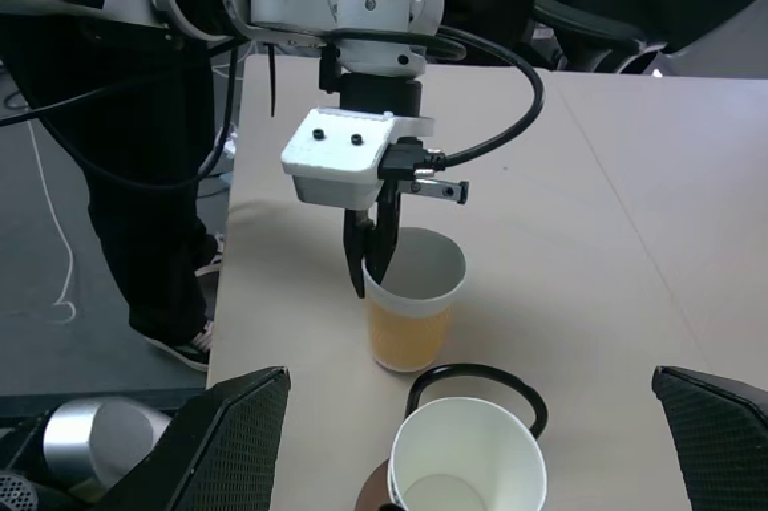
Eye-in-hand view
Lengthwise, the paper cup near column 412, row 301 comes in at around 4.1 in.
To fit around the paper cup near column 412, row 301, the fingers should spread 2.4 in.
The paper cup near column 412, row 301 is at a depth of 12.6 in.
